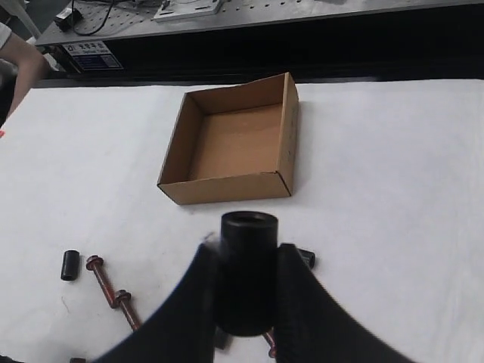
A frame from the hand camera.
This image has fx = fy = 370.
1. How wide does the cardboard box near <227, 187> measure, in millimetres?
That'd be about 159 millimetres.
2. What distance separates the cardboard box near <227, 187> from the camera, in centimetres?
Somewhere near 40.2 centimetres.
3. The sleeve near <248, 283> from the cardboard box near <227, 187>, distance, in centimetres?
About 29.8 centimetres apart.
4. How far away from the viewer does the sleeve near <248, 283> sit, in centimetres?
10.5 centimetres.
